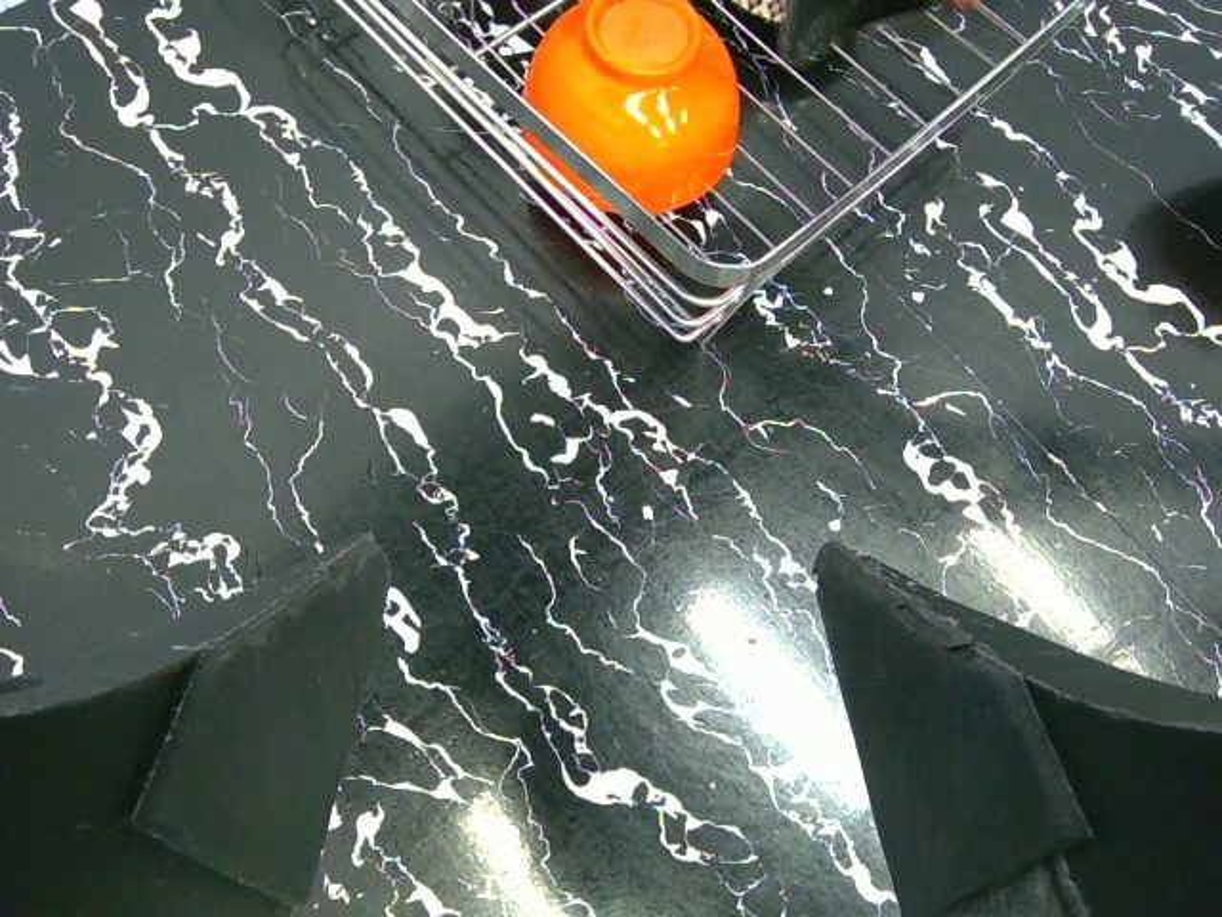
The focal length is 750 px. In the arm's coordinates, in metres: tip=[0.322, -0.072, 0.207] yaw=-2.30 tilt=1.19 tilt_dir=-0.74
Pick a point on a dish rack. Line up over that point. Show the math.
Dish rack: pixel (829, 132)
Where the gripper would land: (587, 646)
Gap right in the image ≈ 0.130 m
Gap up in the image ≈ 0.287 m
Image right, in the arm's axes = (cos(yaw), sin(yaw)) = (cos(-2.30), sin(-2.30)) = (-0.666, -0.746)
Image up, in the arm's axes = (-sin(yaw), cos(yaw)) = (0.746, -0.666)
Move = gap right * image right + gap up * image up = 0.130 * (-0.666, -0.746) + 0.287 * (0.746, -0.666) = (0.128, -0.288) m
Goal = tip + move = (0.322, -0.072) + (0.128, -0.288) = (0.450, -0.360) m
Length of the move = sqrt(0.128^2 + (-0.288)^2) = 0.315 m
Lined up to begin with (within 0.02 m)? 0.315 >= 0.02, so no
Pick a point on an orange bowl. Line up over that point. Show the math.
Orange bowl: pixel (634, 77)
Where the gripper would land: (587, 646)
Gap right in the image ≈ 0.012 m
Gap up in the image ≈ 0.229 m
Image right, in the arm's axes = (cos(yaw), sin(yaw)) = (cos(-2.30), sin(-2.30)) = (-0.666, -0.746)
Image up, in the arm's axes = (-sin(yaw), cos(yaw)) = (0.746, -0.666)
Move = gap right * image right + gap up * image up = 0.012 * (-0.666, -0.746) + 0.229 * (0.746, -0.666) = (0.163, -0.161) m
Goal = tip + move = (0.322, -0.072) + (0.163, -0.161) = (0.485, -0.233) m
Length of the move = sqrt(0.163^2 + (-0.161)^2) = 0.229 m
Lined up to begin with (within 0.02 m)? 0.229 >= 0.02, so no
